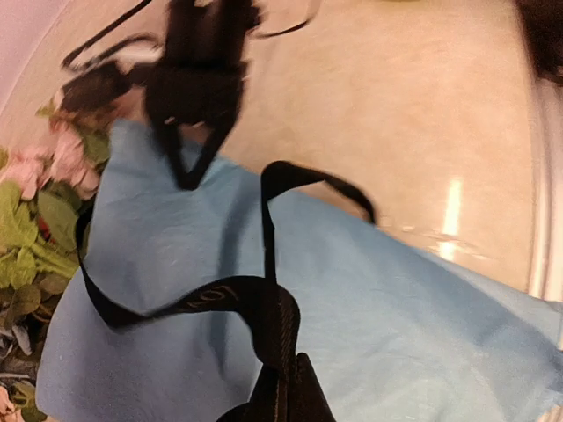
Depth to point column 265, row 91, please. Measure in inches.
10.0 inches

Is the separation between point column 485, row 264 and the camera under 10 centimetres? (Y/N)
N

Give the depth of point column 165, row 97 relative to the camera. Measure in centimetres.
18.3 centimetres

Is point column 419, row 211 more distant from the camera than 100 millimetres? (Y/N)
Y

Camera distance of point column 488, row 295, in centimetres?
16.8 centimetres

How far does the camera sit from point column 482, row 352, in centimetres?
15.2 centimetres

